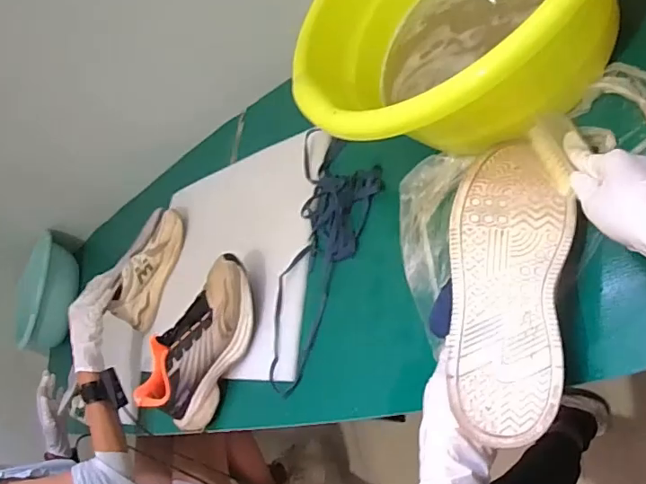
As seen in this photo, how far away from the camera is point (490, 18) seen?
575 millimetres

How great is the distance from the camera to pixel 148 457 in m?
1.202

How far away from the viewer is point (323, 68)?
0.630 meters

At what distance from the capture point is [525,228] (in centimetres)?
43.1

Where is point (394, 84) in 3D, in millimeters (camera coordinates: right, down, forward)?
(80, -189, 646)

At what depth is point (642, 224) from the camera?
0.338 m

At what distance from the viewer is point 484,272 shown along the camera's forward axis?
0.424 meters

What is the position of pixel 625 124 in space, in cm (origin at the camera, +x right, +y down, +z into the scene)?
(27.9, -11.3, 45.3)

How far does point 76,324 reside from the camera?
0.925m

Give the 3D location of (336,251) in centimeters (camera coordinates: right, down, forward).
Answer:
(1.7, 1.2, 68.5)

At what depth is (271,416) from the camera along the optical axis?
710mm

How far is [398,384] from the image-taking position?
1.906ft
